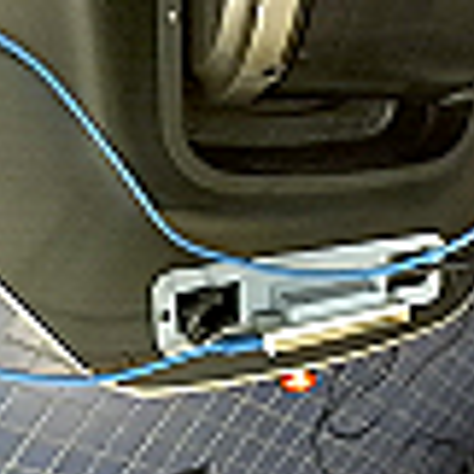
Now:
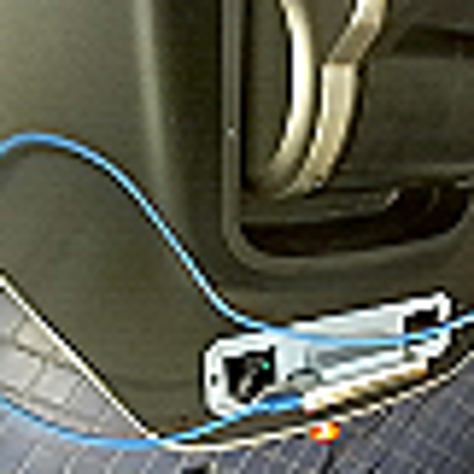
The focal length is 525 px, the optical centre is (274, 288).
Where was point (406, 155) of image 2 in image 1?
[381, 45]
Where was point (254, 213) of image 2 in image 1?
[217, 130]
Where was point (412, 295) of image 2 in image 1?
[398, 233]
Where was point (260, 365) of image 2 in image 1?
[213, 302]
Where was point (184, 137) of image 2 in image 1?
[117, 23]
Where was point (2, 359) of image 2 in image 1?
out of view
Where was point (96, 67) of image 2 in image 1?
out of view
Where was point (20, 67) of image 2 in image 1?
out of view
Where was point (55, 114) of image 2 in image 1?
out of view
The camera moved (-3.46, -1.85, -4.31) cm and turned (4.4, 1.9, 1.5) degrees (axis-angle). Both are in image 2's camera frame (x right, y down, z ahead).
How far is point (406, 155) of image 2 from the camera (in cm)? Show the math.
Same point in image 1: (381, 45)
Lens distortion: small
Without the rotation = (381, 45) rotated by (-4.4, -1.9, -1.5) degrees = (354, 91)
Disparity in y = 91 − 155 = -64 px
Pixels from centre = 91 − 288 = -197 px
Depth = (focal length × move down − pixels from centre × move ahead) / disparity = (525 × (-1.85) − (-197) × (-4.31)) / (-64) = (-971.25 − 849.07) / (-64) = -1820.32 / (-64) = 28.4 cm
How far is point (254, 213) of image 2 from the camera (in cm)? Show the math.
Same point in image 1: (217, 130)
Lens distortion: small
Without the rotation = (217, 130) rotated by (-4.4, -1.9, -1.5) degrees = (197, 174)
Disparity in x = 197 − 254 = -57 px
Pixels from centre = 197 − 274 = -77 px
Depth = (focal length × move right − pixels from centre × move ahead) / disparity = (525 × (-3.46) − (-77) × (-4.31)) / (-57) = (-1816.5 − 331.87) / (-57) = -2148.37 / (-57) = 37.7 cm
